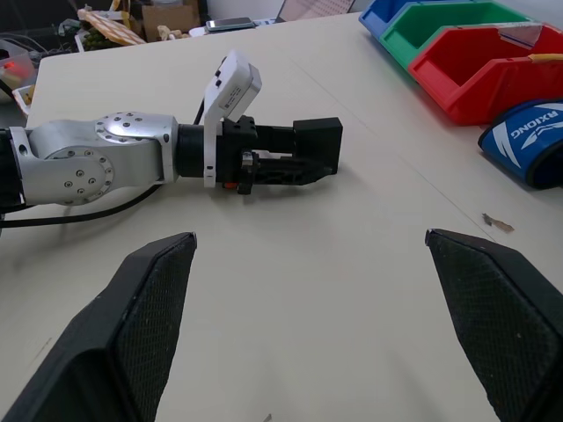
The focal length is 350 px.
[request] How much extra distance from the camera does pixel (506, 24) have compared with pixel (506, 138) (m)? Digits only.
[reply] 0.112
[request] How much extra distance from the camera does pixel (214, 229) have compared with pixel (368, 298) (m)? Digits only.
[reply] 0.044
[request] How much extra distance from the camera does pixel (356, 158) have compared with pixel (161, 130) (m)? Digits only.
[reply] 0.094
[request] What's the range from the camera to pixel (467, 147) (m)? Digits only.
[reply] 0.407
